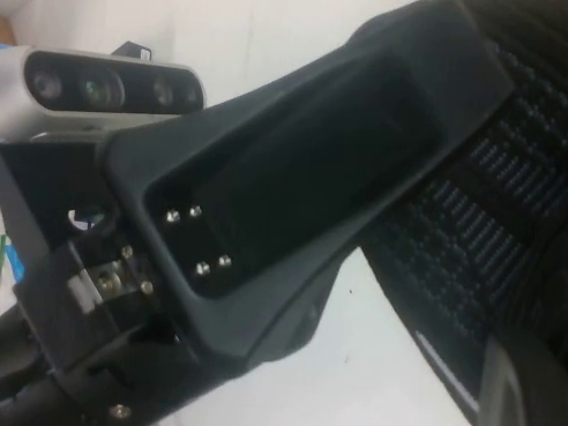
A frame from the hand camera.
Question: How far is point x=267, y=25 to point x=156, y=86 in centimetres? Reply in plain English.
Answer: Point x=267, y=25 and point x=156, y=86 sit about 45.2 cm from each other.

Question: Estimate the distance from the camera to point x=338, y=403. I need it in centimetres. Reply in plain English.
Answer: Measured from the camera, point x=338, y=403 is 51.8 cm away.

Question: Could you work out the distance between point x=288, y=415 and point x=156, y=232 in centimetres? Reply in plain English.
Answer: Point x=288, y=415 and point x=156, y=232 sit about 45.2 cm from each other.

Question: i need the depth for point x=267, y=25
I need it in centimetres. Reply in plain English.
Answer: Along the camera's viewing axis, point x=267, y=25 is 65.8 cm out.

Question: How far off is point x=490, y=111 from point x=338, y=403 in centimetres? Reply in plain English.
Answer: The direct distance between point x=338, y=403 and point x=490, y=111 works out to 42.4 cm.

Question: camera distance: point x=288, y=415 less than point x=156, y=86?
Answer: No

Question: Depth estimate for point x=490, y=111, please. I need it in centimetres. Reply in plain English.
Answer: The depth of point x=490, y=111 is 12.7 cm.

